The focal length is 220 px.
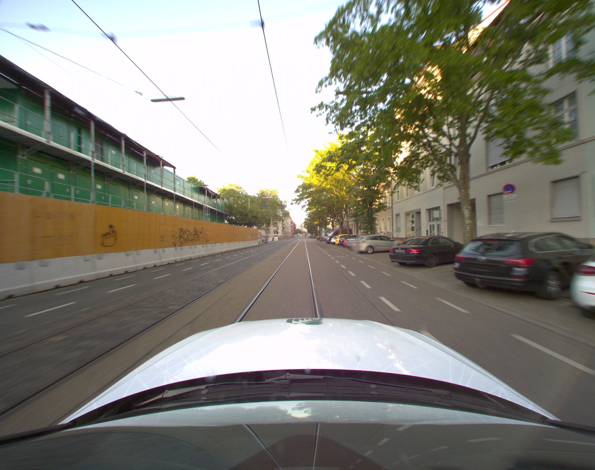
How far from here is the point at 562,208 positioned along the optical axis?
9243 mm

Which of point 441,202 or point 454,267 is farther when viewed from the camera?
point 441,202

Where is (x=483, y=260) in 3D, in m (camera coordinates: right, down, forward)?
(4.43, 0.65, 5.43)

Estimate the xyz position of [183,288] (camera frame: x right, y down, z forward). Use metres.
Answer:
(-3.68, 1.69, 6.95)

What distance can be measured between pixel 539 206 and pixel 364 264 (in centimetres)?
815

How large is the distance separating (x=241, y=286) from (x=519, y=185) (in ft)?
45.5

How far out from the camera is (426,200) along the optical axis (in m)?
19.4

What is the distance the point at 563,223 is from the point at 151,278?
16.9 meters

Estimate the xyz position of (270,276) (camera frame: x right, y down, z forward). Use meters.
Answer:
(-1.15, 1.58, 8.33)

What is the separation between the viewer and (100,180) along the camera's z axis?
48.7ft

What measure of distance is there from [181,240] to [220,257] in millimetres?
3406

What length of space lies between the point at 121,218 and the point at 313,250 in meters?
16.4

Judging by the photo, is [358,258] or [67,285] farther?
[358,258]

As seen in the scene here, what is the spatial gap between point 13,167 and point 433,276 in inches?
747

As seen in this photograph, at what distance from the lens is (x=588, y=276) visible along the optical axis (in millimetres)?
3644

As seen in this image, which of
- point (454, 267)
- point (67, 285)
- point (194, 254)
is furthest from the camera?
point (194, 254)

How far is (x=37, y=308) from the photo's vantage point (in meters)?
5.31

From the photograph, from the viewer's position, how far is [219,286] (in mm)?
7135

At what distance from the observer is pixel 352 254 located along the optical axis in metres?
17.4

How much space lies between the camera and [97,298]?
6063 millimetres

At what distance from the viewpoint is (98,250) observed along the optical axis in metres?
9.19

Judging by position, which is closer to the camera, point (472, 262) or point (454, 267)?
point (472, 262)

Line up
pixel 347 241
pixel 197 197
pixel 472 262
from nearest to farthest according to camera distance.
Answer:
pixel 472 262
pixel 347 241
pixel 197 197
